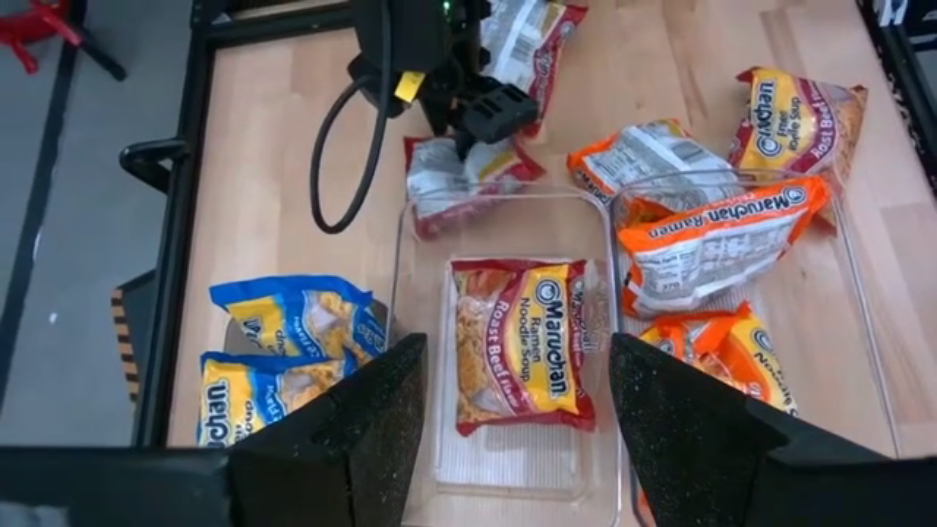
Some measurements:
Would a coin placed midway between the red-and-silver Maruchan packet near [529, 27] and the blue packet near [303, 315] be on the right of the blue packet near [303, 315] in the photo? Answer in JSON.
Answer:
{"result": "yes"}
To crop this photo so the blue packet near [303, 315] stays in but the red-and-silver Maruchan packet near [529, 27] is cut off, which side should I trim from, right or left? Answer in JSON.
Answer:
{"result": "right"}
